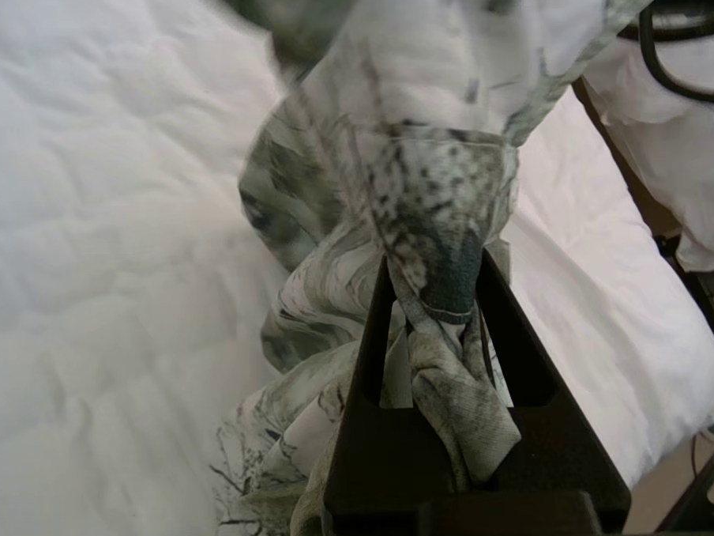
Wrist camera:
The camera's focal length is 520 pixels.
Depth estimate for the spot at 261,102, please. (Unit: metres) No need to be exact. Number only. 0.47
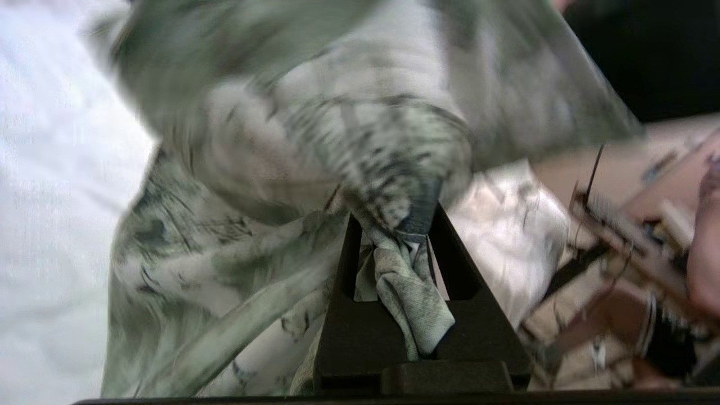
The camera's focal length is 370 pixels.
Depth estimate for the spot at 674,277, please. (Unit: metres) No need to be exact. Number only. 1.07
